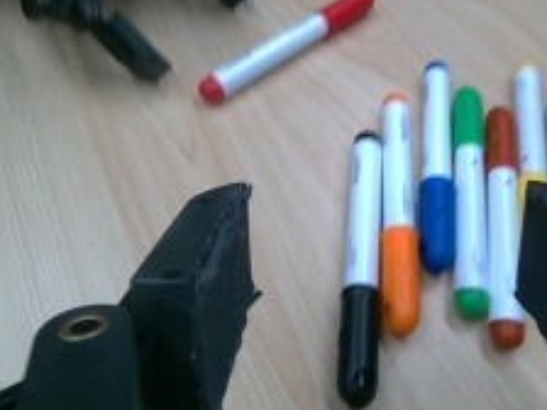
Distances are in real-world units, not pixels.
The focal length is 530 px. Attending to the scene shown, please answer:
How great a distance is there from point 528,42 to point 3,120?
1.035 feet

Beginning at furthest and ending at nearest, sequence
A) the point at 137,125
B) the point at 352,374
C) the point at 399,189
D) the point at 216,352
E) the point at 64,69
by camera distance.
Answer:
the point at 64,69 > the point at 137,125 > the point at 399,189 > the point at 352,374 > the point at 216,352

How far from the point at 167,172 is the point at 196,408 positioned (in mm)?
208

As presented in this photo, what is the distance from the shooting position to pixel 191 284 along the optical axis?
7.1cm

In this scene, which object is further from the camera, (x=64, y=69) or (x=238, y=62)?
(x=64, y=69)

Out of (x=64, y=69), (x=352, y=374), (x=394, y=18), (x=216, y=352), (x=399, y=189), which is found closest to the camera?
(x=216, y=352)

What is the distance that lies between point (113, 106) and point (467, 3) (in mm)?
242

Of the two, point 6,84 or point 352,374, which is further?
point 6,84

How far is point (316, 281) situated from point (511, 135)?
129 mm

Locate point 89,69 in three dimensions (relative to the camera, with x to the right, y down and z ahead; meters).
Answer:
(-0.105, -0.079, 0.318)

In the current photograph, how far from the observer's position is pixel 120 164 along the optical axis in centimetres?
27.8

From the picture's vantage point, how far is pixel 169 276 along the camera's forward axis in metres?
0.073

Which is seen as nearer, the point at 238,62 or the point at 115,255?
the point at 115,255

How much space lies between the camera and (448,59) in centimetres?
31.8

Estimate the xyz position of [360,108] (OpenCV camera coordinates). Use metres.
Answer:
(0.050, -0.055, 0.297)

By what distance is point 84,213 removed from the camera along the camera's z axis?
10.35 inches

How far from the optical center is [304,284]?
0.238 metres

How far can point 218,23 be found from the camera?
342mm

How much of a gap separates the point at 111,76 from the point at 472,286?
0.749 feet

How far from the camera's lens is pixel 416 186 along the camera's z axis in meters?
0.264

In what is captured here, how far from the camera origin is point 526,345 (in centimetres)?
21.7

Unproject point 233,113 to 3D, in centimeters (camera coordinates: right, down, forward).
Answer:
(-2.1, -5.1, 29.7)

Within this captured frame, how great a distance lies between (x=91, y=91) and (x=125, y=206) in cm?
8.3
